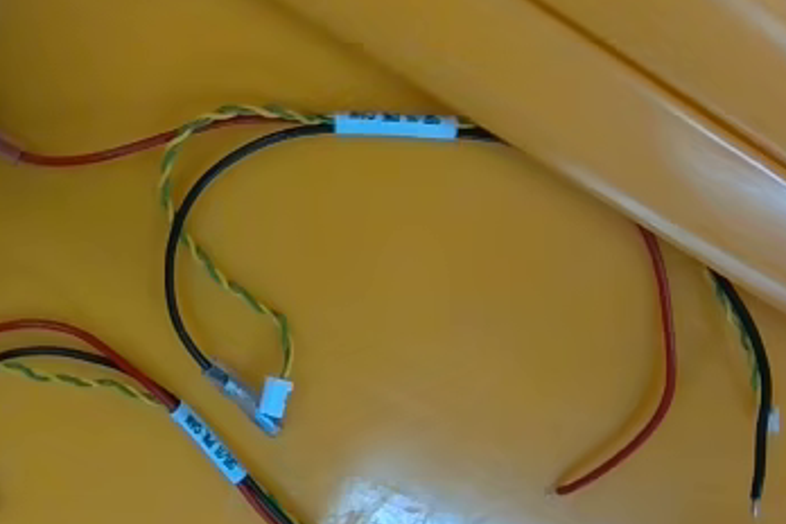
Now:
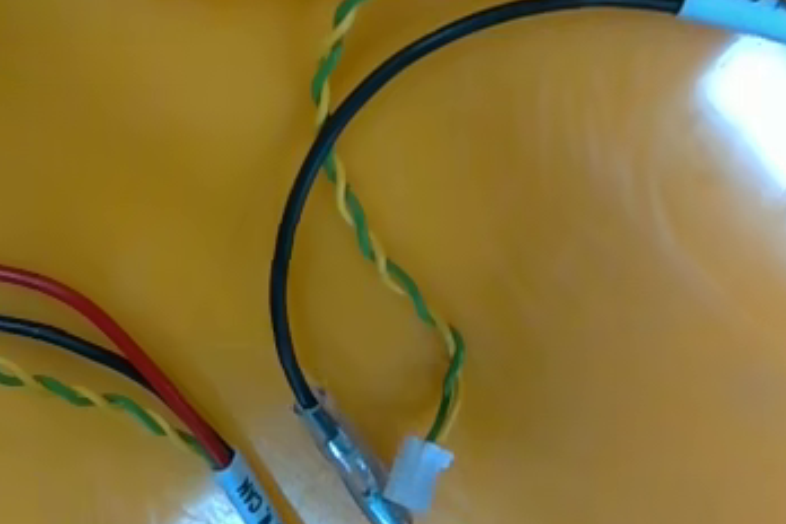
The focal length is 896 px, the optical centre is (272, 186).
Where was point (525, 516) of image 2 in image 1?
[355, 413]
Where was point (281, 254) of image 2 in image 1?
[168, 290]
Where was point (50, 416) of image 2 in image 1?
[78, 397]
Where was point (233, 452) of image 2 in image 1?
[179, 401]
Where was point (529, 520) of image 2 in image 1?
[358, 415]
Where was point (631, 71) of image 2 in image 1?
[324, 163]
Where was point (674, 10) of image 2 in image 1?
[332, 131]
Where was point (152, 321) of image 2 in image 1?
[117, 336]
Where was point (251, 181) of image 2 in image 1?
[148, 254]
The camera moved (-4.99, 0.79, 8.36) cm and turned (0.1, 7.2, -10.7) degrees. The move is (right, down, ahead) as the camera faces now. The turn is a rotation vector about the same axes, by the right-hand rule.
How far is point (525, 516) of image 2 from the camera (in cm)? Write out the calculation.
Same point in image 1: (355, 413)
Lens distortion: small
Corrected for the turn = (355, 413) rotated by (-0.1, -7.2, 10.7) degrees = (199, 415)
Disparity in x = 199 - 525 = -326 px
Pixels from centre = 199 - 272 = -73 px
Depth = (focal length × move right - pixels from centre × move ahead) / disparity = (896 × (-4.99) - (-73) × 8.36) / (-326) = (-4471.04 - (-610.28)) / (-326) = -3860.76 / (-326) = 11.8 cm
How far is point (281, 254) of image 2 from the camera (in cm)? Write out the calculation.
Same point in image 1: (168, 290)
Lens distortion: small
Corrected for the turn = (168, 290) rotated by (-0.1, -7.2, 10.7) degrees = (34, 262)
Disparity in x = 34 - 281 = -247 px
Pixels from centre = 34 - 272 = -238 px
Depth = (focal length × move right - pixels from centre × move ahead) / disparity = (896 × (-4.99) - (-238) × 8.36) / (-247) = (-4471.04 - (-1989.68)) / (-247) = -2481.36 / (-247) = 10.0 cm
